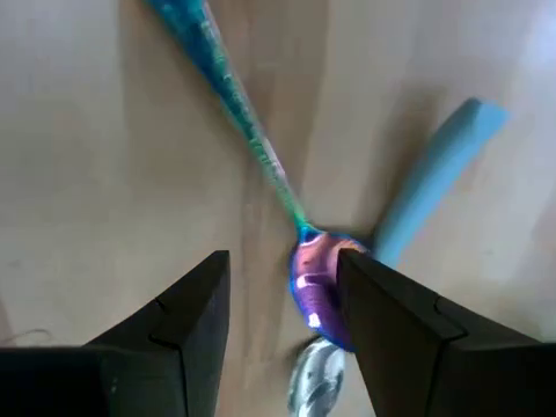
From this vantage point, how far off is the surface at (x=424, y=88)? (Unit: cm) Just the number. 14.2
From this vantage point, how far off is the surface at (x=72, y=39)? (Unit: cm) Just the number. 9.9
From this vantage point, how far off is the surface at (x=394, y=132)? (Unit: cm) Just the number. 14.6
